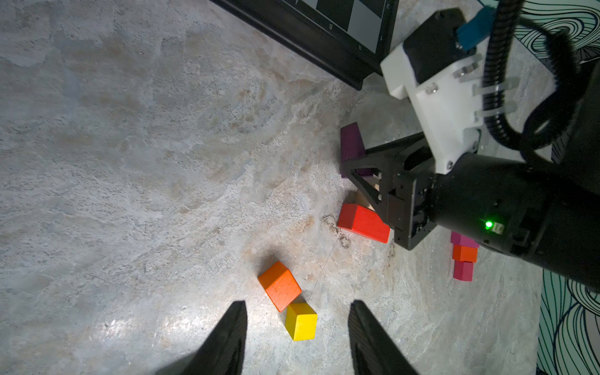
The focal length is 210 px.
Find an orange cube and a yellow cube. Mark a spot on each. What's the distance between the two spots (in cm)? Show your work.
Orange cube: pixel (278, 282), depth ≈ 20.2 cm
Yellow cube: pixel (301, 318), depth ≈ 21.7 cm
Offset in the image plane ≈ 4.7 cm
Depth offset = 21.7 − 20.2 = 1.5 cm
Total distance = √(offset in the image plane² + depth offset²) = √(4.7² + 1.5²) = 4.9 cm
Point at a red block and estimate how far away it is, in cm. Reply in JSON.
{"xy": [361, 220], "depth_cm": 25.1}
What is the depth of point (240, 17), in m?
0.214
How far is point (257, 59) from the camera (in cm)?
22.3
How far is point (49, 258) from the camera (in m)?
0.158
